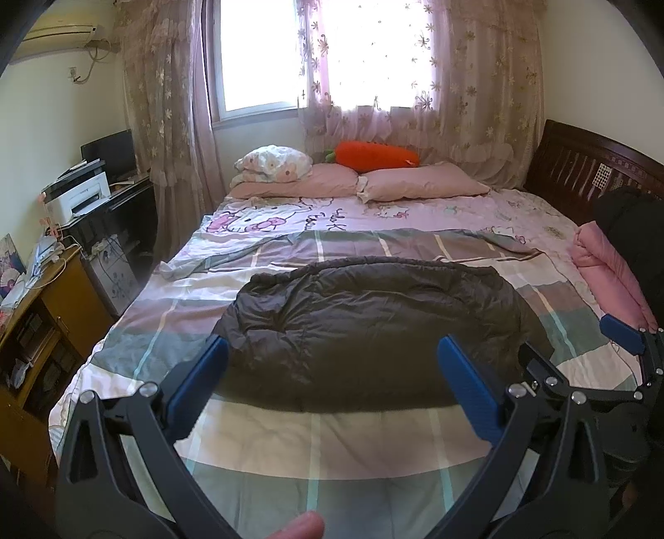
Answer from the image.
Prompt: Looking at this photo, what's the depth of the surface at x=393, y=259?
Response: It's about 50.7 centimetres away.

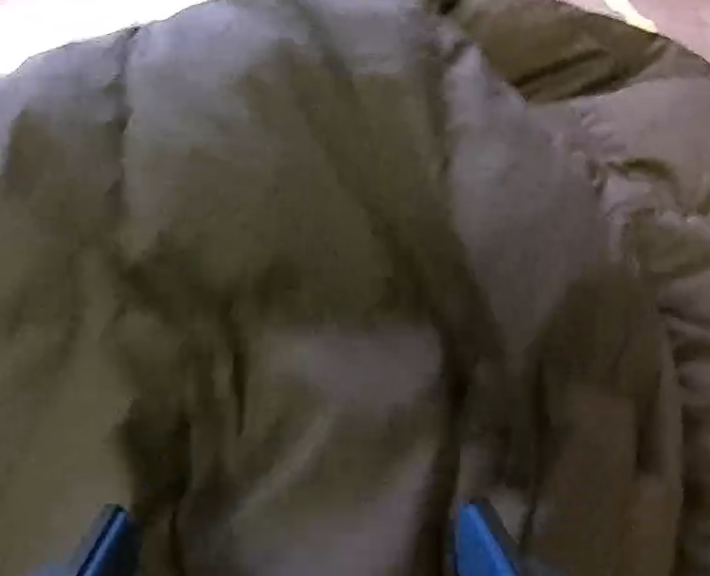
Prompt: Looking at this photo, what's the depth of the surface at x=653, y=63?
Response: It's about 23.5 centimetres away.

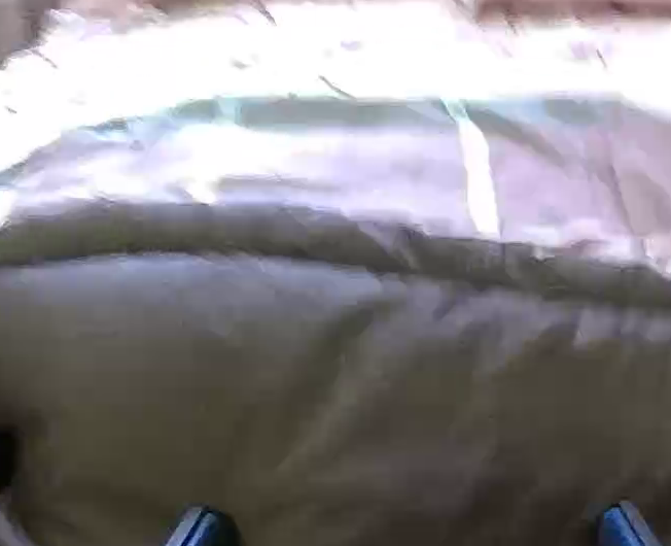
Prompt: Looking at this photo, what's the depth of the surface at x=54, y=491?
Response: It's about 13.1 centimetres away.

